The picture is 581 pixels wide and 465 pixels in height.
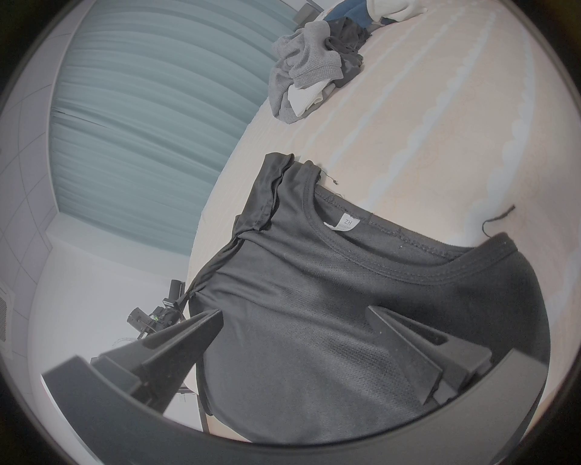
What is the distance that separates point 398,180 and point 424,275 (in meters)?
0.08

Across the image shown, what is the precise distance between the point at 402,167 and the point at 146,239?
2926 millimetres

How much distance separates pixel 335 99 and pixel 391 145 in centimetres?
17.3

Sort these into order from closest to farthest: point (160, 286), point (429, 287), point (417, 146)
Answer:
point (429, 287) < point (417, 146) < point (160, 286)

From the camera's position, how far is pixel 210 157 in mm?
1394

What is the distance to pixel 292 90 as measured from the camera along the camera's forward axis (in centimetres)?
25.0

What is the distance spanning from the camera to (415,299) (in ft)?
0.25

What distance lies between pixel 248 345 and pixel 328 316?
0.462ft

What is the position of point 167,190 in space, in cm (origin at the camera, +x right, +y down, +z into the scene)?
(-142.2, -48.3, 150.2)

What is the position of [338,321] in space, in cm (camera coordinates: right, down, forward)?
(3.8, 6.9, 11.0)

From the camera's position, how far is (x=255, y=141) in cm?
55.1

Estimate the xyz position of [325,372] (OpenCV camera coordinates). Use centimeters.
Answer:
(2.8, 11.2, 9.8)

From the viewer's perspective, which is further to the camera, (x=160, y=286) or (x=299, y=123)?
(x=160, y=286)

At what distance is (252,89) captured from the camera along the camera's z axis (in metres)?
1.03

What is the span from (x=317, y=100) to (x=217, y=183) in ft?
3.65

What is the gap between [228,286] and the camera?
0.935 feet

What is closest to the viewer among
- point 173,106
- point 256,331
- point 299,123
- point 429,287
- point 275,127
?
point 429,287

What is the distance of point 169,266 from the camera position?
2.05 m

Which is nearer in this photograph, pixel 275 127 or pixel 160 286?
pixel 275 127

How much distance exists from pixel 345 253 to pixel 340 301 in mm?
38

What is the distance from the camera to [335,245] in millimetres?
128

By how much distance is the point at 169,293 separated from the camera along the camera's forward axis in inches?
80.34

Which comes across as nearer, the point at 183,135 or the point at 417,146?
the point at 417,146
